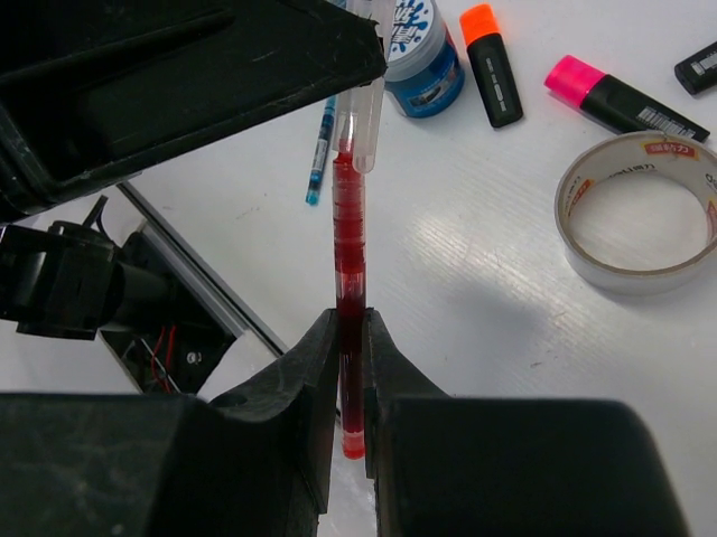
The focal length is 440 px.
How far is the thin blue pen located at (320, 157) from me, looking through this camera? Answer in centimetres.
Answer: The depth is 39.1 cm.
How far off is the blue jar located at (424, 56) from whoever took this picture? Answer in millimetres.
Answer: About 301 mm.
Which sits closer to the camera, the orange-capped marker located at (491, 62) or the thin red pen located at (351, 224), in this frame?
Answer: The thin red pen.
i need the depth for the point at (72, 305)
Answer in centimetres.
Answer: The point at (72, 305) sits about 32.3 cm away.
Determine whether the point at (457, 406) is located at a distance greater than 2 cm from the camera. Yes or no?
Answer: yes
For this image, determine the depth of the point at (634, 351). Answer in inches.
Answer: Around 10.0 in.
